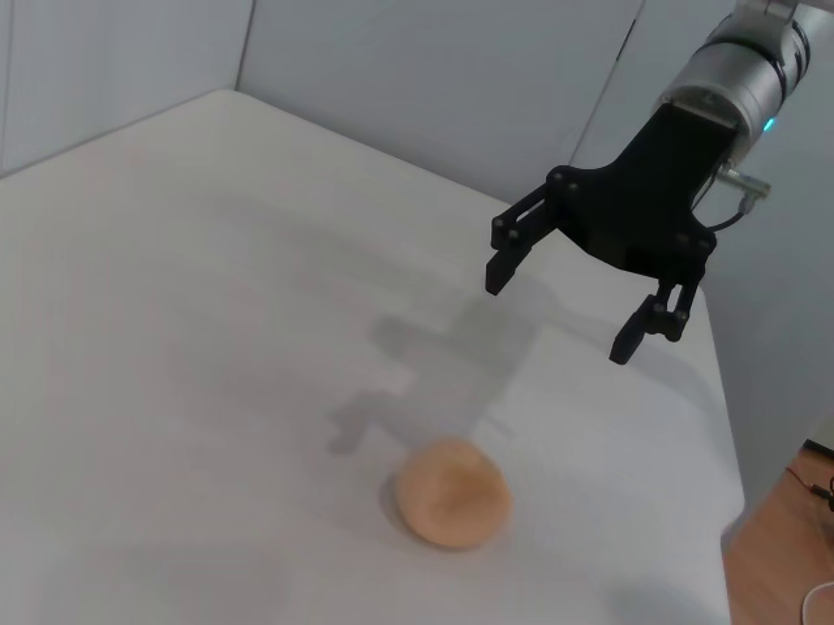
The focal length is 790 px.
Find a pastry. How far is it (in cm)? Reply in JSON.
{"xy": [451, 492], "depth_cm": 45.7}
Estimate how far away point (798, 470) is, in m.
1.918
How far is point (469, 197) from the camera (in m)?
0.875
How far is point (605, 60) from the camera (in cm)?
80.9
